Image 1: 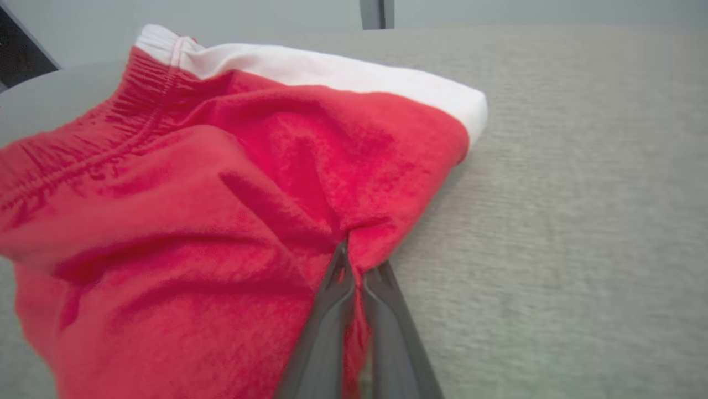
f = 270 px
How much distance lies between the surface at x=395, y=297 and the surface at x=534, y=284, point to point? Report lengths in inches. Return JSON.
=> {"answer_in": 2.0}
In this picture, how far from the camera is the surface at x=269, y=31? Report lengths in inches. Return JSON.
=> {"answer_in": 23.4}
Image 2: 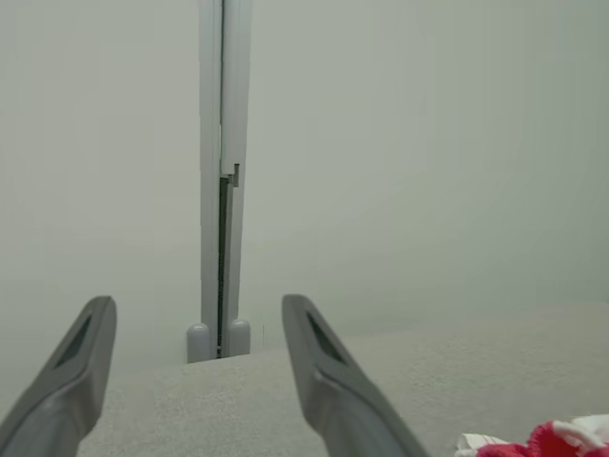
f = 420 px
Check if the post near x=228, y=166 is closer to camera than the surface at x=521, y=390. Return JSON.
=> {"answer": false}
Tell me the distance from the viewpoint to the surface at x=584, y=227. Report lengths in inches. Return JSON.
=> {"answer_in": 41.6}
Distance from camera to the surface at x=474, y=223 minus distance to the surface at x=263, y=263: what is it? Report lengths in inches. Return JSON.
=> {"answer_in": 7.5}
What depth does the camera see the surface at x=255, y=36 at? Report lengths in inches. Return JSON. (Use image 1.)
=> {"answer_in": 23.9}
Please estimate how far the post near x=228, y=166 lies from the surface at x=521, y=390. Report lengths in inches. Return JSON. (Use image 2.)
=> {"answer_in": 18.2}
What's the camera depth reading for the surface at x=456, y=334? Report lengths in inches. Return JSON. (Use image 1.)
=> {"answer_in": 3.4}
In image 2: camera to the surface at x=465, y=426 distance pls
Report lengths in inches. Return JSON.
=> {"answer_in": 12.3}
